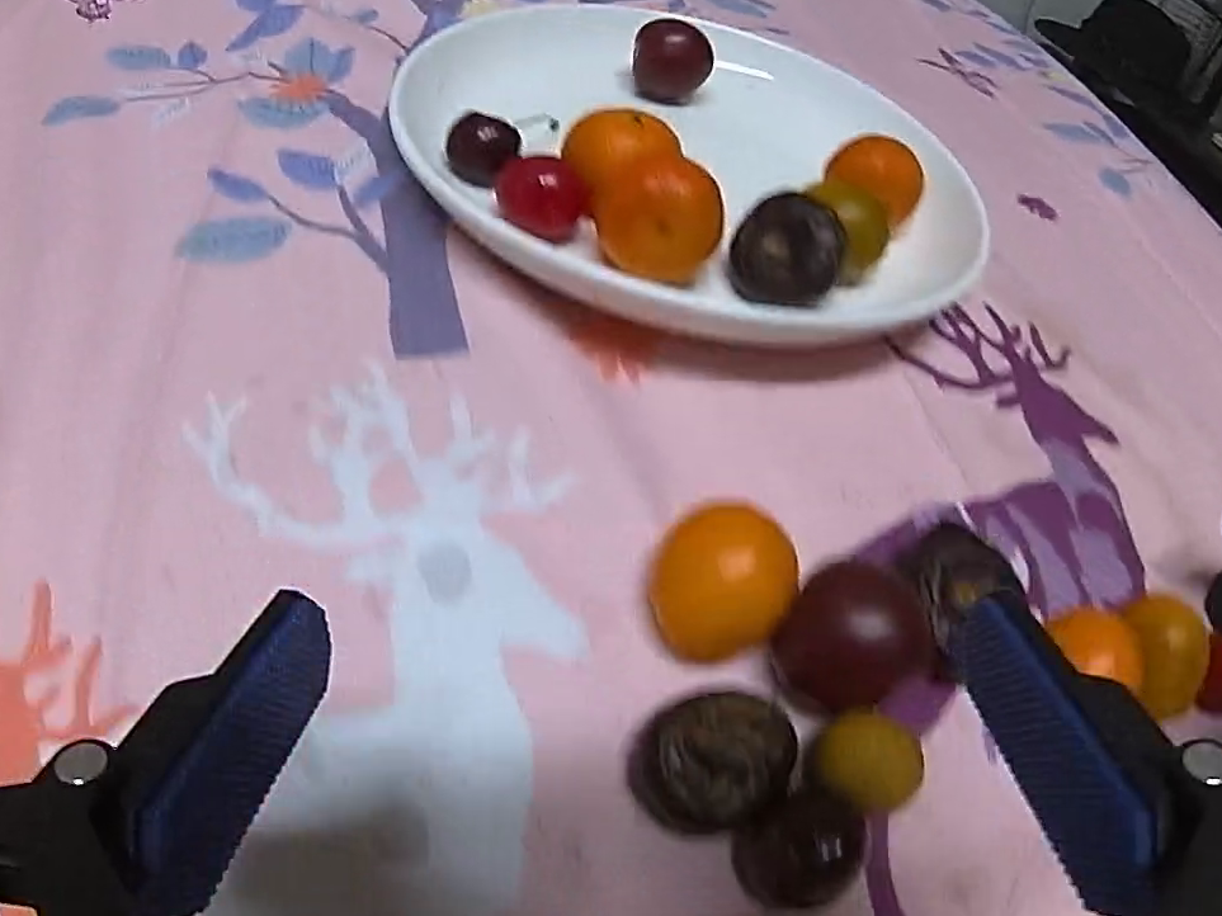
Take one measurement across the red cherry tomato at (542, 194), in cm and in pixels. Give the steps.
Actual span ≈ 3.2 cm
Opposite edges: (500, 172), (583, 216)
Apparent span = √((583 − 500)² + (216 − 172)²) = 94 px
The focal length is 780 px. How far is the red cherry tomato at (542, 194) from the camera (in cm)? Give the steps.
Depth = focal length × actual span / apparent span = 780 × 3.2 / 94 = 26.6 cm
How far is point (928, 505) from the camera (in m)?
0.23
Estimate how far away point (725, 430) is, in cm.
23.4
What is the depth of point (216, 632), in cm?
15.5
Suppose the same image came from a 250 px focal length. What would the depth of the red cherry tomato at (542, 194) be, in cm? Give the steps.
Depth = focal length × actual span / apparent span = 250 × 3.2 / 94 = 8.5 cm
